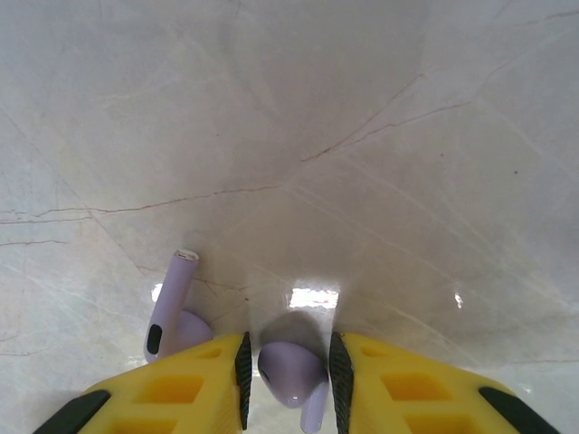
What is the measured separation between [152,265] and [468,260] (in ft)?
0.243

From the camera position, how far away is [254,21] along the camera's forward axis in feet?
0.207

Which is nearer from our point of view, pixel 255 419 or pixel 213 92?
pixel 213 92

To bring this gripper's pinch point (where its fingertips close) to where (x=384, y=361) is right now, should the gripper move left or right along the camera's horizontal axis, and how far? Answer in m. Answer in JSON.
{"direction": "right", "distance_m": 0.019}

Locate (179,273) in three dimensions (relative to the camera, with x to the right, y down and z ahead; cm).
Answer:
(-2.4, 1.3, 8.2)

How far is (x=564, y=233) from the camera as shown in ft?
0.237

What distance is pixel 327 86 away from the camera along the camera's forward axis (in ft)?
0.217

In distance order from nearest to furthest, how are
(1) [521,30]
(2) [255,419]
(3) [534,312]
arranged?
(1) [521,30]
(3) [534,312]
(2) [255,419]

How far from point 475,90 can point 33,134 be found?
0.091 meters

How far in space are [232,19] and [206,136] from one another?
22 mm

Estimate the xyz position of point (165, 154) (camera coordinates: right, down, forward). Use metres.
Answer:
(-0.026, -0.014, 0.076)

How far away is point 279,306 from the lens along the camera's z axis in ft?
0.292

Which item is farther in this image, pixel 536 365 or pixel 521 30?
pixel 536 365

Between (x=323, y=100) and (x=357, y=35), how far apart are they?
1.2 centimetres

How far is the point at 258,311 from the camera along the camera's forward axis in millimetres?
90

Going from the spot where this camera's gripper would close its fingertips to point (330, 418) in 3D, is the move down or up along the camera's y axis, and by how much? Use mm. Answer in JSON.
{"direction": "down", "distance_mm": 24}

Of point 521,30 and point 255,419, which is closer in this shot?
point 521,30

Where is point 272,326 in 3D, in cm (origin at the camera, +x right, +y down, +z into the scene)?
(-0.3, 2.8, 9.2)

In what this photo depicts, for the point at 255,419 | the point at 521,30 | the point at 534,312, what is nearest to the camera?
the point at 521,30

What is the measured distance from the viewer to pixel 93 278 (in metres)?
0.093

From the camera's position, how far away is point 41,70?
72 millimetres

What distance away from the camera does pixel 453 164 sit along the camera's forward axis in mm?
69

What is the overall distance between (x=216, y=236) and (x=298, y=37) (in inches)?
1.79

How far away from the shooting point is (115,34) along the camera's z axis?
67 mm

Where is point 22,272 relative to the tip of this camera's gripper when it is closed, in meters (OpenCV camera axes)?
(-0.072, -0.020, 0.002)

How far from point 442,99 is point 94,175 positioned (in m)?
0.075

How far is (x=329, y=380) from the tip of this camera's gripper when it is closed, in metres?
0.014
